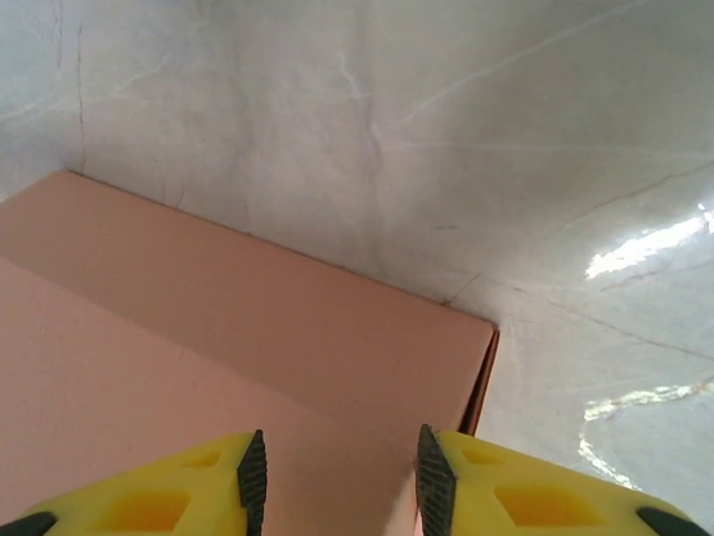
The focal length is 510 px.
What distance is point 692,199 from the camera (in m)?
0.081

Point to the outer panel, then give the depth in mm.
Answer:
(184, 342), 115 mm

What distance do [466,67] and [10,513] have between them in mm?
138

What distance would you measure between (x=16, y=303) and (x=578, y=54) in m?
0.138

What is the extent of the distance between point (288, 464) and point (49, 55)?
0.397 feet

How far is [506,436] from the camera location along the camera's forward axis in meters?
0.153

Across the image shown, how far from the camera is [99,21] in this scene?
11.3 centimetres

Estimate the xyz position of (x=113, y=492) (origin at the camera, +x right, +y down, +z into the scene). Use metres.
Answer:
(-0.033, 0.030, 0.066)

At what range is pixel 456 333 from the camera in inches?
4.71

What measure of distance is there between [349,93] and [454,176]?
0.026 meters

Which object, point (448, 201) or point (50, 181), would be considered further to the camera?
point (50, 181)

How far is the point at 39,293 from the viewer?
0.126m

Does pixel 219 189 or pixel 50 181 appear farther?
pixel 50 181

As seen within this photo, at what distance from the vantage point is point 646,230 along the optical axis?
0.289ft

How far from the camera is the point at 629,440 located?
12.8 cm

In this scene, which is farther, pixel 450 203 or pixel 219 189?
pixel 219 189

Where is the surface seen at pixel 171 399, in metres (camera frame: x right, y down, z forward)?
(-0.042, 0.030, 0.112)

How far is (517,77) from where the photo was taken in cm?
8.0
